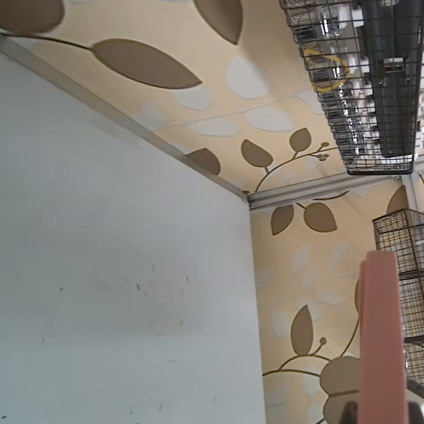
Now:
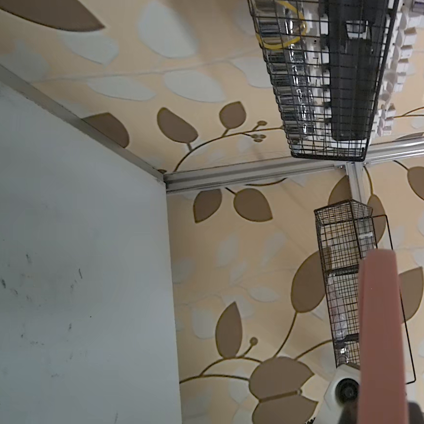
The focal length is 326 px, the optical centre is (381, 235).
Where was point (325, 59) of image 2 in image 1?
[369, 92]
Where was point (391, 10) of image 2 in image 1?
[420, 47]
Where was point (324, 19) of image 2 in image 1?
[364, 63]
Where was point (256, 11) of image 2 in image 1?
[310, 63]
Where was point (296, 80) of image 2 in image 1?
[346, 112]
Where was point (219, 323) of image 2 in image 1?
[294, 323]
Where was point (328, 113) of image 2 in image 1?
[376, 135]
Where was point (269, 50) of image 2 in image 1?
[322, 92]
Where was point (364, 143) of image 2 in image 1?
[411, 158]
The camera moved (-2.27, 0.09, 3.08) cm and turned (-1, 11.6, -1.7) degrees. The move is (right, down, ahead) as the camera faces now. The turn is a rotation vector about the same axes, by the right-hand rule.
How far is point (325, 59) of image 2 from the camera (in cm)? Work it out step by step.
Match in image 1: (369, 92)
Lens distortion: small, but non-square pixels can throw off triangulation
Depth ≈ 25.1 cm
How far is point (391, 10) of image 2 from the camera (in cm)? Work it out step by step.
Match in image 1: (420, 47)
Lens distortion: small, but non-square pixels can throw off triangulation
Depth ≈ 22.3 cm
